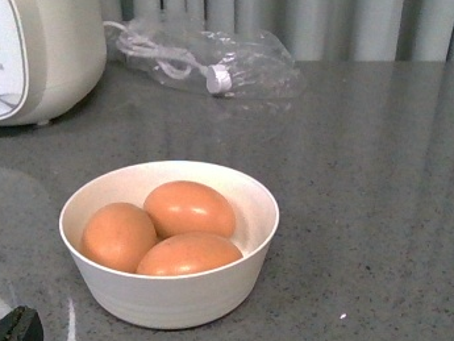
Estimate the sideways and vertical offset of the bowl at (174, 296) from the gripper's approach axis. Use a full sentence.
Move the gripper 22 millimeters to the left and 93 millimeters down.
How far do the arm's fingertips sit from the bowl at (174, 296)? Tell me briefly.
Looks like 151 millimeters.
